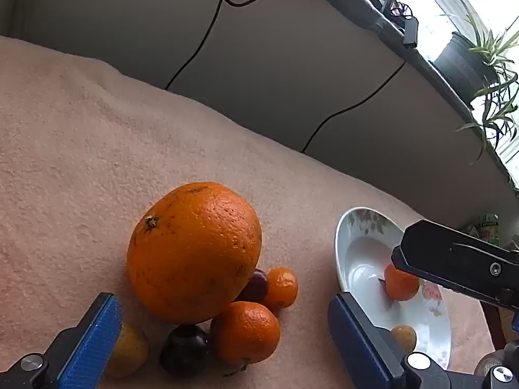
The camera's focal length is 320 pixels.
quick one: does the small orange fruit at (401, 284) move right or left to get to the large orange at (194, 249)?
left
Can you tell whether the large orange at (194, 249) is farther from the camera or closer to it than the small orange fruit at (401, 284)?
closer
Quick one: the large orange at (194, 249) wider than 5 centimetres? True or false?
true
